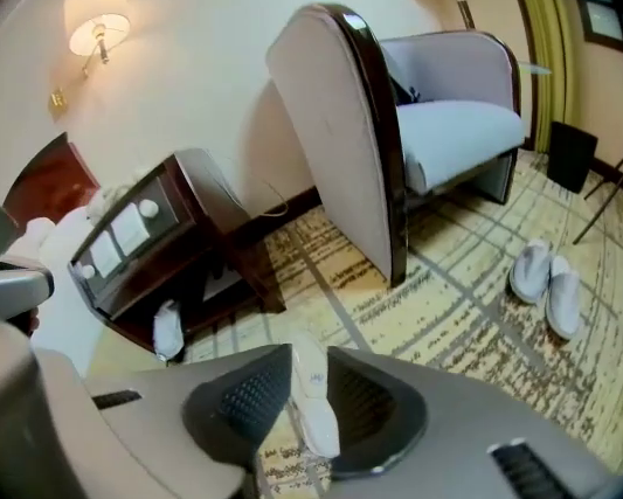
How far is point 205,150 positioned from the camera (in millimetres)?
642

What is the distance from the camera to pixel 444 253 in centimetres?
49.2

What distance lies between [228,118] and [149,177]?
0.517 m

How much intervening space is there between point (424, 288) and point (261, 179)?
806mm

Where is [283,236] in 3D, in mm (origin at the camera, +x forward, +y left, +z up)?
(880, 141, 65)

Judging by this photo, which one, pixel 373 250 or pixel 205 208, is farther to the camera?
pixel 373 250

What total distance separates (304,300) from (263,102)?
83.5 centimetres

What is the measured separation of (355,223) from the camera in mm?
512

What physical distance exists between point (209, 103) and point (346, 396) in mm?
943

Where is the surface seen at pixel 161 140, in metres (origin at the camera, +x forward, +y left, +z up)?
(0.543, 0.626, 0.466)

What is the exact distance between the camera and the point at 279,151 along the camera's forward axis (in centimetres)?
77.2

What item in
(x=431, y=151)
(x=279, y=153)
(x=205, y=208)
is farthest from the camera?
(x=279, y=153)

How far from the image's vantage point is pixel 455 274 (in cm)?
43.1

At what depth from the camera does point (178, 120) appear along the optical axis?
535mm

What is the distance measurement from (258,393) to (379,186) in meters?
0.332

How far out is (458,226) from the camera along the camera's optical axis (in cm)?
54.0

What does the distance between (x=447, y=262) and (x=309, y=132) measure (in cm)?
57.3

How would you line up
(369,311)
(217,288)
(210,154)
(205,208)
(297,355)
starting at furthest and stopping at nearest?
(210,154), (217,288), (369,311), (297,355), (205,208)

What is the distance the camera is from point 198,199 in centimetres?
31.4

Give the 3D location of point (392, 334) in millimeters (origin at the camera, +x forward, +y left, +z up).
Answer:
(389, -200, -209)

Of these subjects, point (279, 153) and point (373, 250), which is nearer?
point (373, 250)

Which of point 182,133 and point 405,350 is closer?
point 405,350

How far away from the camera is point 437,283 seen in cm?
43.5
